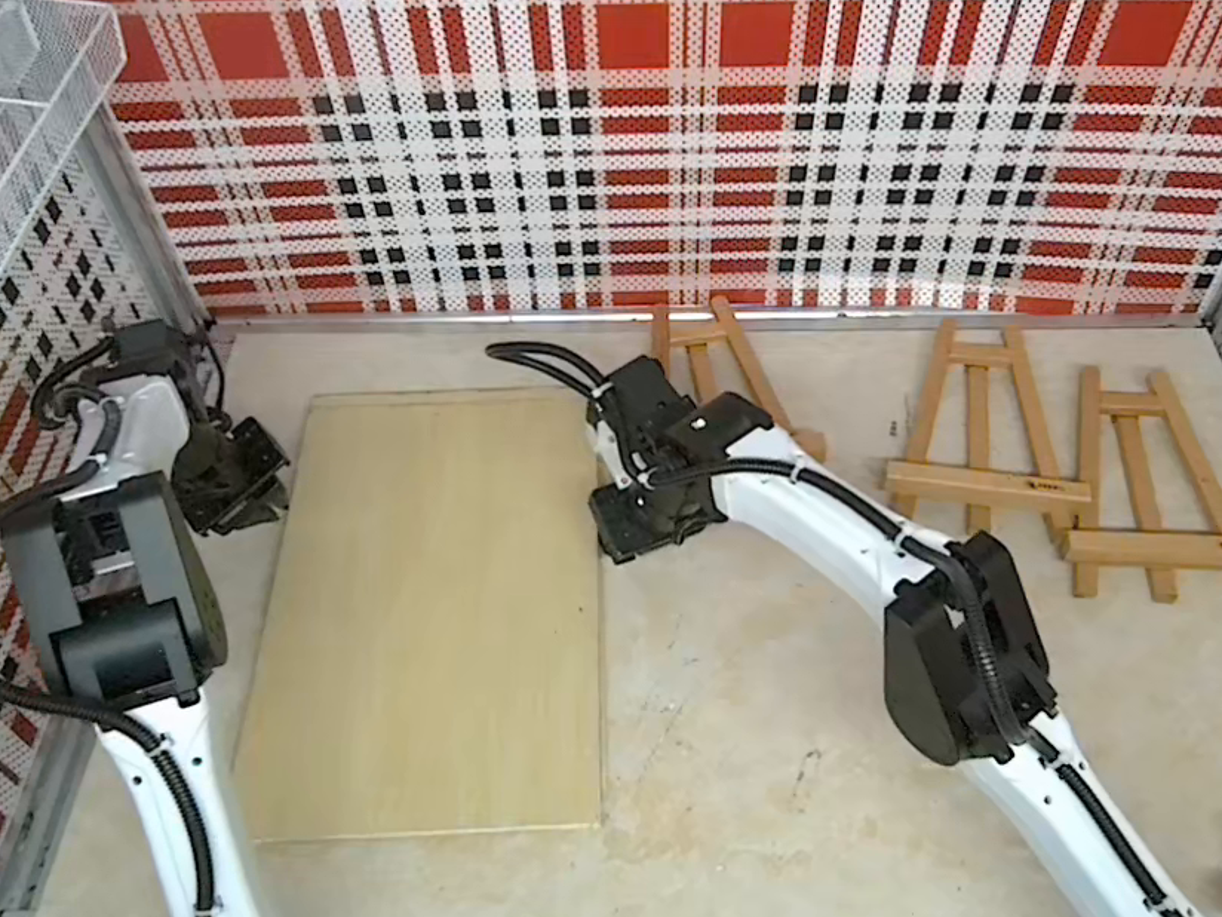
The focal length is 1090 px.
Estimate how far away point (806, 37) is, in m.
1.014
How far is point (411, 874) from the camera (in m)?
0.849
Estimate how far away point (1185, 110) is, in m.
1.077
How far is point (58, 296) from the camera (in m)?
1.016
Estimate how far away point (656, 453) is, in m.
0.800
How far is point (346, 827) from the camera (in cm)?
84.5
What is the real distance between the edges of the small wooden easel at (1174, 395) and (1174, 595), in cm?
22.2
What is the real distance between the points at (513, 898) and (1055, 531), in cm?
58.9
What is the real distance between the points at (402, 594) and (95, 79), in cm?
49.1
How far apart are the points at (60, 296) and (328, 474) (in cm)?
29.4
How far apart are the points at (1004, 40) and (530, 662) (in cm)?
71.7
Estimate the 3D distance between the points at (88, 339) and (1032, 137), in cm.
96.6
